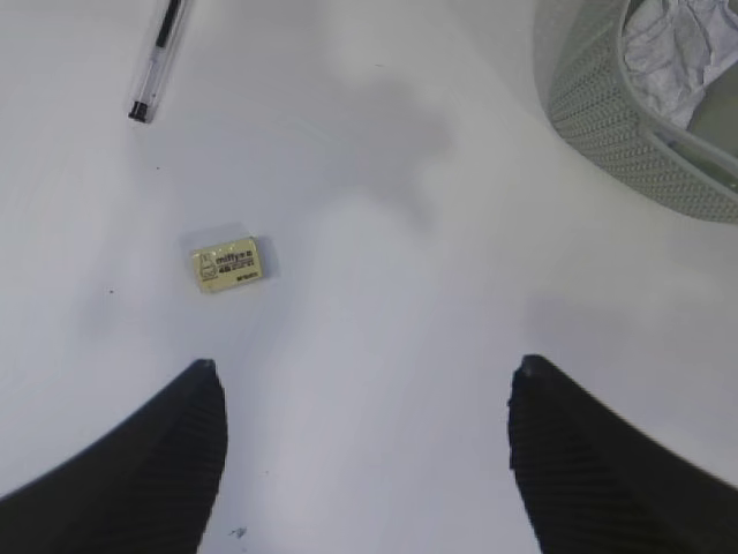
**Question:** The eraser located at (227, 263) — how wide is it in reality? Give it in centimetres. Digits only.
**Answer:** 2.2

**Question:** the depth at the eraser located at (227, 263)? Give it in centimetres. Digits only.
**Answer:** 28.4

**Question:** How far is the waste paper located at (669, 47) located from the eraser located at (227, 263)? Give it in centimetres. Digits only.
**Answer:** 25.2

**Question:** How much length does the eraser located at (227, 263) have? Give it in centimetres. Digits only.
**Answer:** 3.2

